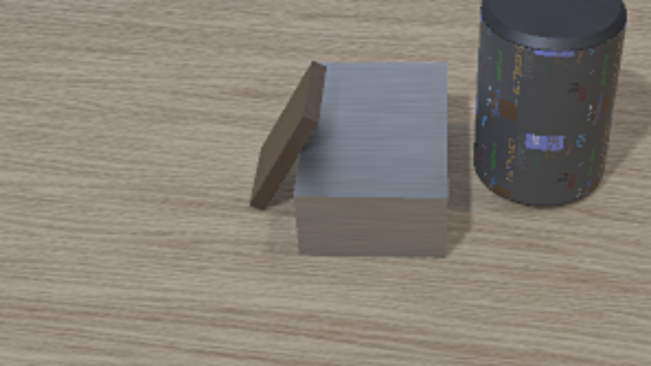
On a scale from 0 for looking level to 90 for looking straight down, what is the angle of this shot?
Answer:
41°
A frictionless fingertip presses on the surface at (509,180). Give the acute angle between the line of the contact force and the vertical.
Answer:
90°
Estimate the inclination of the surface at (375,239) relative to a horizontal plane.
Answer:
90°
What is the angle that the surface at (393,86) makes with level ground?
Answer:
0°
